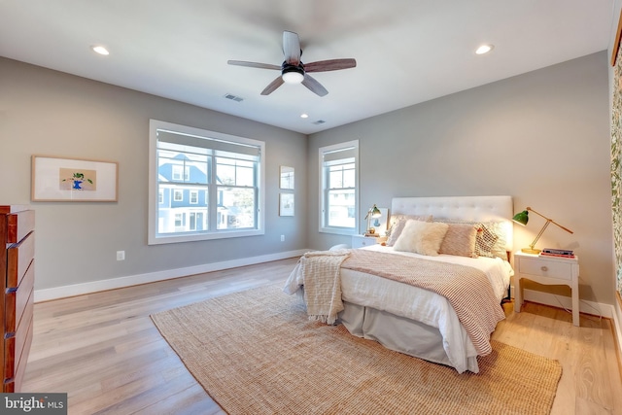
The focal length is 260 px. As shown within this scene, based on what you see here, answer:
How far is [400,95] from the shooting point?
370 centimetres

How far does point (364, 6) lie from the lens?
6.67ft

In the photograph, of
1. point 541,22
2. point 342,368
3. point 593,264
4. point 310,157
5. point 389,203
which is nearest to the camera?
point 342,368

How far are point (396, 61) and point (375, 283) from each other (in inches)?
92.7

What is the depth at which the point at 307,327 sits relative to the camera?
7.94 ft

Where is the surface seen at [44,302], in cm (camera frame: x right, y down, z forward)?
(-308, 110, 296)

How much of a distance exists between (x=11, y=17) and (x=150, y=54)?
1.01m

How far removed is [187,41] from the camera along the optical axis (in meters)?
2.49

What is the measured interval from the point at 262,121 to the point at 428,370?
4.55m

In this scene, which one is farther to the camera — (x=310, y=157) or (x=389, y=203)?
(x=310, y=157)

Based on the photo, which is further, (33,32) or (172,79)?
(172,79)

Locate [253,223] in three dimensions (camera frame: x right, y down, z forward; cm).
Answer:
(-114, 31, 506)

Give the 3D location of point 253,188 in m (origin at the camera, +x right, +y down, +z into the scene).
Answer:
(-1.13, -0.38, 5.03)

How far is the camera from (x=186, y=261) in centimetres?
411

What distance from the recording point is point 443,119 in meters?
3.70

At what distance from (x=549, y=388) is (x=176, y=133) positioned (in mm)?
4900

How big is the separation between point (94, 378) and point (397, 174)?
4.19m

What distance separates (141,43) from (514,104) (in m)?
4.19

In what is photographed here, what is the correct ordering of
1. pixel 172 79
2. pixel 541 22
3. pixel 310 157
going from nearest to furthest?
pixel 541 22, pixel 172 79, pixel 310 157

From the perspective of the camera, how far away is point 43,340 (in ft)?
7.07

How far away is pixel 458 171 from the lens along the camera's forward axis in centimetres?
357

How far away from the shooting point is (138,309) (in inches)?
111

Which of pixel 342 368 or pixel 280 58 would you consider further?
pixel 280 58
